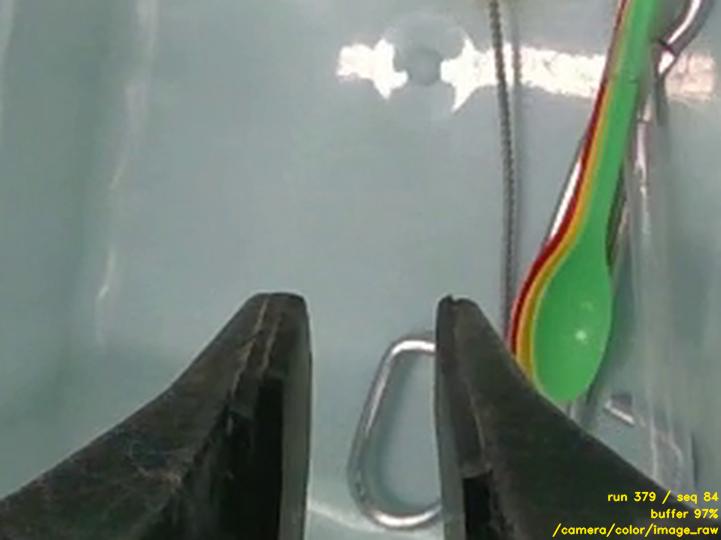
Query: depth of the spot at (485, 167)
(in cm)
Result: 27.0
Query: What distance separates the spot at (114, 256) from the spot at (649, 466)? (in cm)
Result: 14.7
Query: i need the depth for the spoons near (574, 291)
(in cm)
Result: 25.6
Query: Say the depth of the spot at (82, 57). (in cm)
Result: 29.0
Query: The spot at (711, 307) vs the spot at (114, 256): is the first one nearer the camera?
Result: Yes
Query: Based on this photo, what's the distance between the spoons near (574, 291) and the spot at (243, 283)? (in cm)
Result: 8.7
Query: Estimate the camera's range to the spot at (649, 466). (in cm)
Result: 26.7
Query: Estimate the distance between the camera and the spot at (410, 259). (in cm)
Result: 28.0
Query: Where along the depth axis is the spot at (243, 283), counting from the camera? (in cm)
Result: 29.9
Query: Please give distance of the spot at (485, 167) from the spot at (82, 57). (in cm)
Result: 10.4
